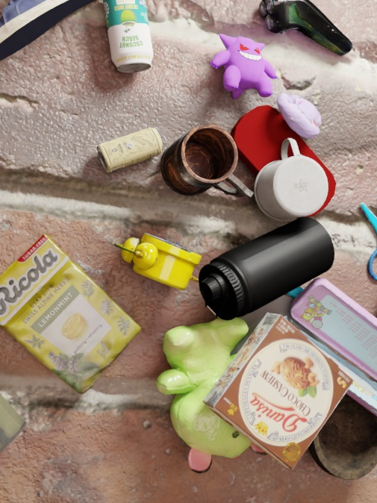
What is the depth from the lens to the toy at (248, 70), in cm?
95.7
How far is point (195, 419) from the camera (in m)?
0.860
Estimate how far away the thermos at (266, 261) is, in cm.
91.5
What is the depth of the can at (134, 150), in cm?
90.8
